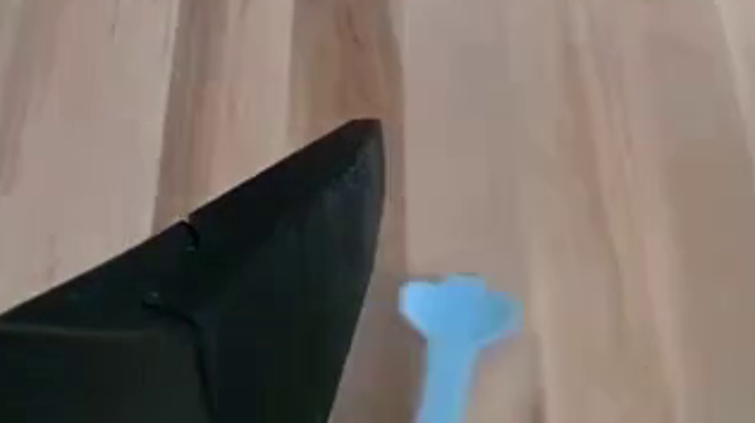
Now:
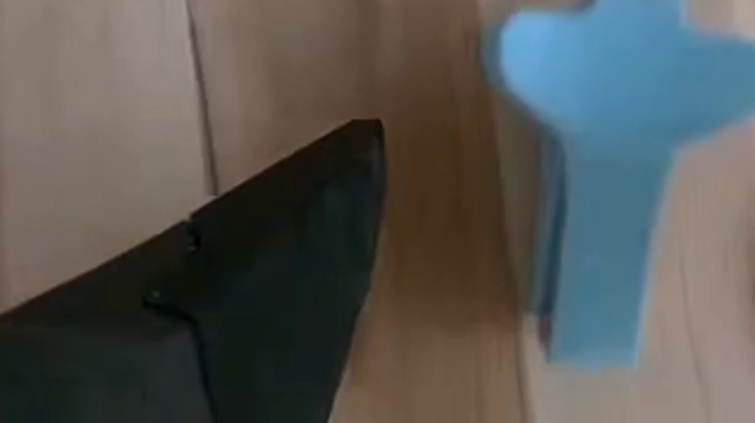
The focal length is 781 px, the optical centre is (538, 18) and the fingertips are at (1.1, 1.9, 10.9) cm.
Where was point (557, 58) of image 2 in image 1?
[425, 302]
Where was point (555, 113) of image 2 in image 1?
[423, 325]
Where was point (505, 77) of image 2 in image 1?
[402, 310]
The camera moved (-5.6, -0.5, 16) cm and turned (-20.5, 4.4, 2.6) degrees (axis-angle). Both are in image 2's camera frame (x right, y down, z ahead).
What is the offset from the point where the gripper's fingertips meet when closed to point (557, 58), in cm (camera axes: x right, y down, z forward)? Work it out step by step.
Match in image 1: (425, 302)
Lens distortion: small
Without the rotation = (425, 302) rotated by (20.5, -4.4, -2.6) degrees = (378, 18)
Shift in x = 378 - 557 = -179 px
Pixels from centre = 378 - 538 = -160 px
Depth = (focal length · move right - pixels from centre · move ahead) / shift = (781 · (-5.6) - (-160) · 16) / (-179) = (-4373.6 - (-2560)) / (-179) = -1813.6 / (-179) = 10.1 cm
Right of the camera = (x - centre x) · depth / focal length = (557 - 538) · 10.1 / 781 = 0.2 cm
Down from the camera = (y - centre y) · depth / focal length = (58 - 18) · 10.1 / 781 = 0.5 cm
Offset = (right, down, depth) - fingertips = (0.2, 0.5, 10.1) - (1.1, 1.9, 10.9) = (-0.9, -1.4, -0.8) cm
Is that point where the fingertips would close? maybe
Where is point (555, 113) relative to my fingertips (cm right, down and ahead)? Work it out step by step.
Match in image 1: (423, 325)
Lens distortion: small
Without the rotation = (423, 325) rotated by (20.5, -4.4, -2.6) degrees = (378, 39)
Shift in x = 378 - 555 = -177 px
Pixels from centre = 378 - 538 = -160 px
Depth = (focal length · move right - pixels from centre · move ahead) / shift = (781 · (-5.6) - (-160) · 16) / (-177) = (-4373.6 - (-2560)) / (-177) = -1813.6 / (-177) = 10.2 cm
Right of the camera = (x - centre x) · depth / focal length = (555 - 538) · 10.2 / 781 = 0.2 cm
Down from the camera = (y - centre y) · depth / focal length = (113 - 18) · 10.2 / 781 = 1.2 cm
Offset = (right, down, depth) - fingertips = (0.2, 1.2, 10.2) - (1.1, 1.9, 10.9) = (-0.9, -0.7, -0.7) cm
Is that point where the fingertips would close? yes
